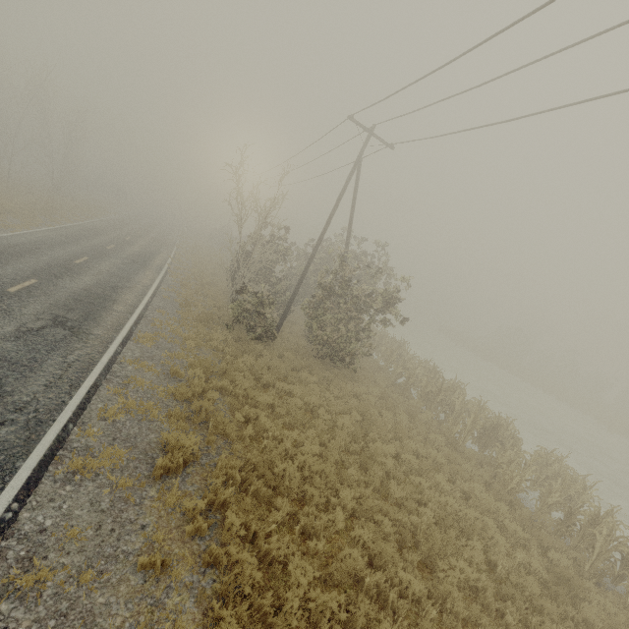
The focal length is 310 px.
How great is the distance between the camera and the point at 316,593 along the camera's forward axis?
16.3ft

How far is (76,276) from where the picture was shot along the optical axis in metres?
14.0

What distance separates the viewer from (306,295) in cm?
2462

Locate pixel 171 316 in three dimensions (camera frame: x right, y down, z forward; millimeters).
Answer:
(-6632, 114, 14586)

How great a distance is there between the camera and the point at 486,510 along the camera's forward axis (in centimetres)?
923

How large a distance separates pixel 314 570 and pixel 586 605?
6816 millimetres

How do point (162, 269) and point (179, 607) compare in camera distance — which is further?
point (162, 269)

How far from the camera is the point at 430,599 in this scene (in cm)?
627

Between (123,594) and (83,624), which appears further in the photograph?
(123,594)

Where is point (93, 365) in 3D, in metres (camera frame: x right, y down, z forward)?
(-6.05, 1.39, 8.62)

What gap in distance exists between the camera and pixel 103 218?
32.6 meters

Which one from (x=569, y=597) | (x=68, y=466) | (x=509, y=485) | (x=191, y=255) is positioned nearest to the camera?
(x=68, y=466)

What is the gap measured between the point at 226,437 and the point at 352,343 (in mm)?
8259

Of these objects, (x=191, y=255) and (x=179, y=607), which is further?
(x=191, y=255)

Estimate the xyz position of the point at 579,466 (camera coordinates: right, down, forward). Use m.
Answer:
(15.04, 8.62, 17.86)

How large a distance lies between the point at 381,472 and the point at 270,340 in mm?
8739

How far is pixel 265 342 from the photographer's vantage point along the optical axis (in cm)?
1524

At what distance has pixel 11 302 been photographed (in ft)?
32.2

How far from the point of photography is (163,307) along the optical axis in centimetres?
1541

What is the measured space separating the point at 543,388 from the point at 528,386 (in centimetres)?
159

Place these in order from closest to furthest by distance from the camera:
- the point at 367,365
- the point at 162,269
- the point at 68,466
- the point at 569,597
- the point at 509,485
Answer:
1. the point at 68,466
2. the point at 569,597
3. the point at 509,485
4. the point at 367,365
5. the point at 162,269
